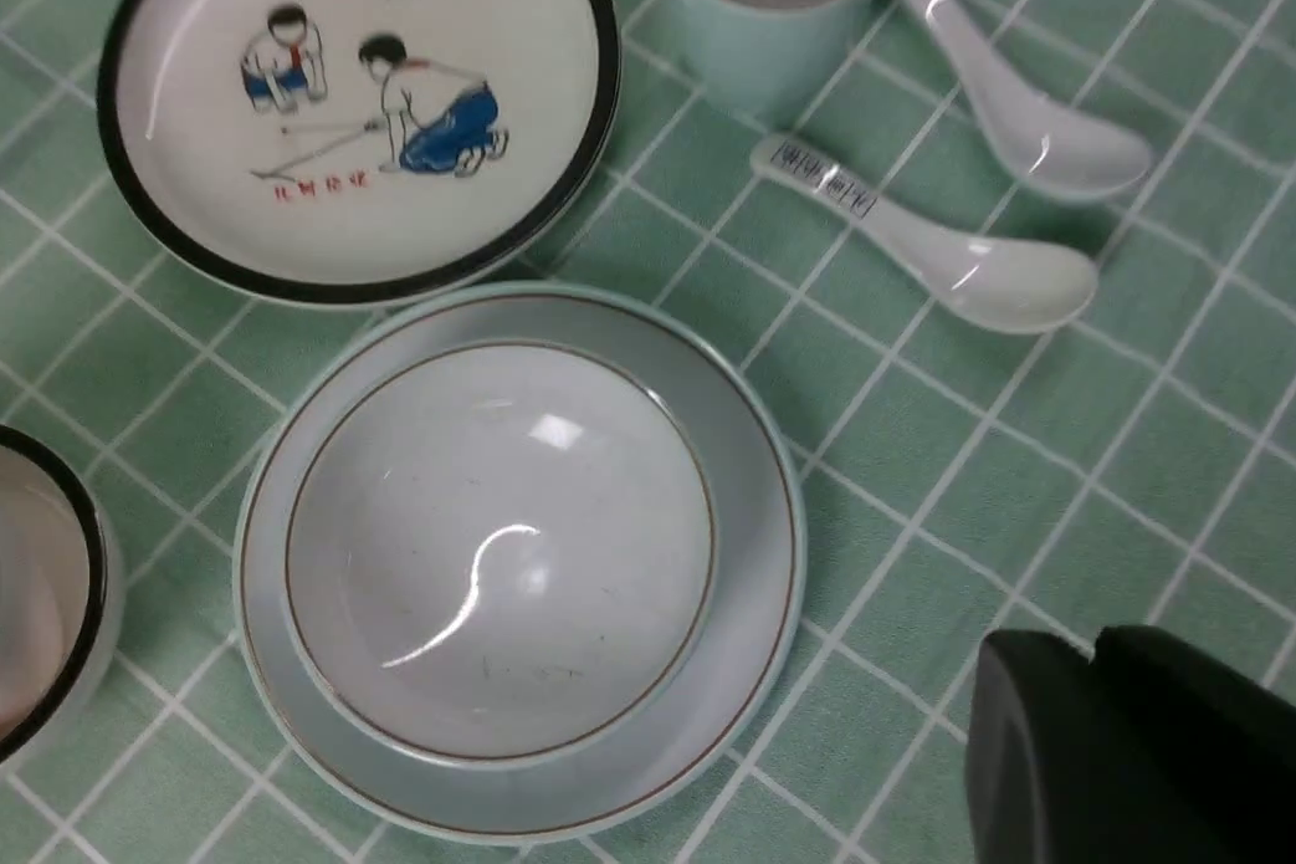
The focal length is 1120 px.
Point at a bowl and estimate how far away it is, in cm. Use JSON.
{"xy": [501, 523], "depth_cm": 36.8}
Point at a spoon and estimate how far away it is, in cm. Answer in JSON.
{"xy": [1014, 284], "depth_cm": 38.7}
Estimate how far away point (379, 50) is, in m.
0.433
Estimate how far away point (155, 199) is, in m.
0.396
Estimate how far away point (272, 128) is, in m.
0.423
